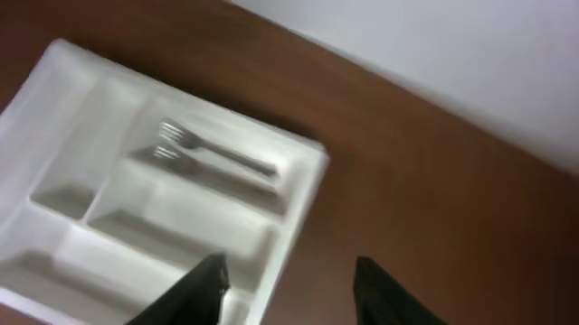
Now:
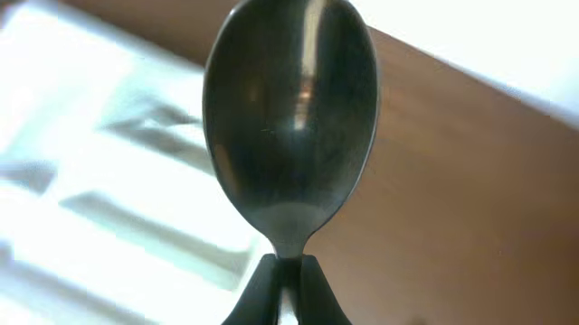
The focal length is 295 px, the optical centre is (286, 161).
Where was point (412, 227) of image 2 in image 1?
[407, 249]
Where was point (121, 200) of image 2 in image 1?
[158, 214]
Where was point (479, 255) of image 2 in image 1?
[461, 276]
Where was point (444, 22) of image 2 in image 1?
[443, 76]
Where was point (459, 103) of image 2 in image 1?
[451, 144]
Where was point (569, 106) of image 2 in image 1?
[542, 153]
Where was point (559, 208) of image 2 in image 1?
[529, 240]
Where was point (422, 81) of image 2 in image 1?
[421, 123]
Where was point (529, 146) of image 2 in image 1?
[508, 185]
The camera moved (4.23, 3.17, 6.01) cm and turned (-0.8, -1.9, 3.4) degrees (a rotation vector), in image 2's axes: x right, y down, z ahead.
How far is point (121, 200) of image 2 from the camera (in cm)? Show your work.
In image 1: (158, 214)
Lens distortion: small
With the camera's turn undone = (158, 214) rotated by (0.8, 1.9, -3.4) degrees = (173, 216)
Parallax in x = 173 - 121 = 52 px
Pixels from centre = 173 - 286 = -113 px
Depth = (focal length * move right - pixels from centre * move ahead) / parallax = (295 * 4.23 - (-113) * 6.01) / 52 = (1247.85 - (-679.13)) / 52 = 1926.98 / 52 = 37.1 cm
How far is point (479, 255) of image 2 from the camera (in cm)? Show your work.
In image 1: (461, 276)
Lens distortion: small
With the camera's turn undone = (461, 276) rotated by (0.8, 1.9, -3.4) degrees = (480, 263)
Parallax in y = 263 - 255 = 8 px, too small to triangulate
Depth by eye ≈ 36.7 cm
